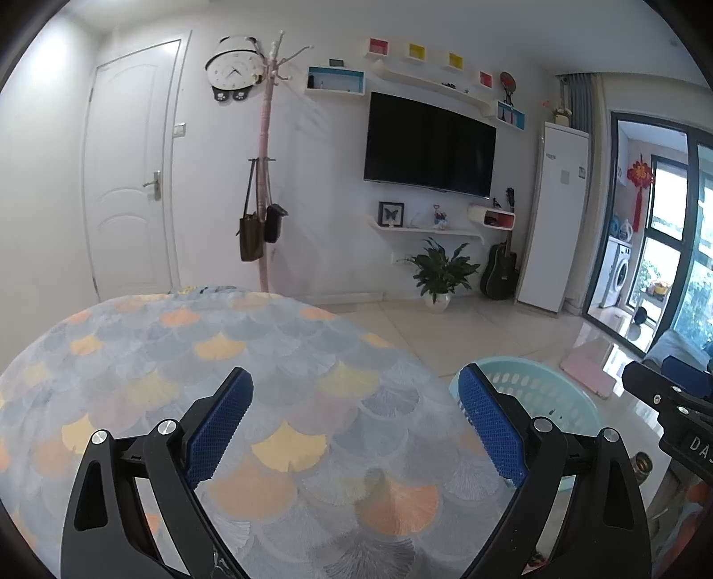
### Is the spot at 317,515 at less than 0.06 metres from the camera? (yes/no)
no

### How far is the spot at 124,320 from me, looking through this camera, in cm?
Roughly 27.8 centimetres from the viewpoint.

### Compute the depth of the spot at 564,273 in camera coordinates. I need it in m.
About 1.933 metres from the camera.

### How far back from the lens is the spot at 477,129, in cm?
Depth: 168.6 centimetres.

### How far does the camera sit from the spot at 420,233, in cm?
It's roughly 198.6 centimetres from the lens.

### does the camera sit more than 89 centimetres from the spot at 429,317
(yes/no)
yes

